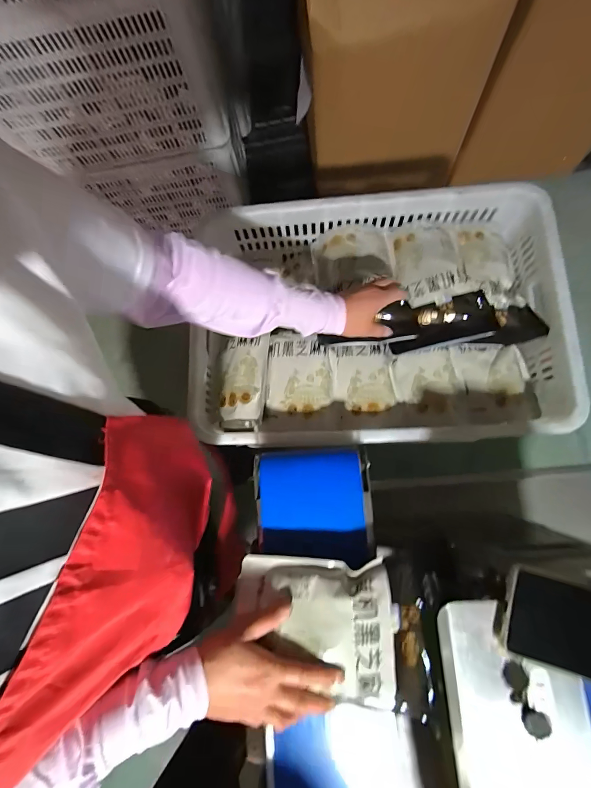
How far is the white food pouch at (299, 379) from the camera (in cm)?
59.6
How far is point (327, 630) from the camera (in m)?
0.36
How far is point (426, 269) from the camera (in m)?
0.59
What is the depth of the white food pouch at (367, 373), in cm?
58.7
